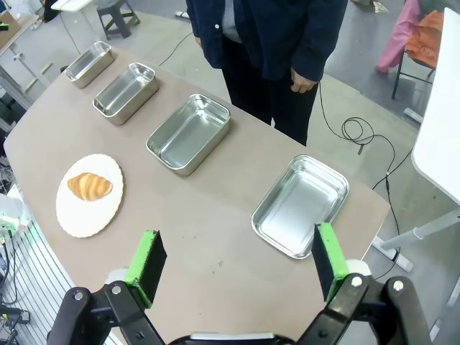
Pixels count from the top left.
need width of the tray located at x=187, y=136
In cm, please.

about 19.0 cm

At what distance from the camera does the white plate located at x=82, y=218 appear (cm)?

about 57.1 cm

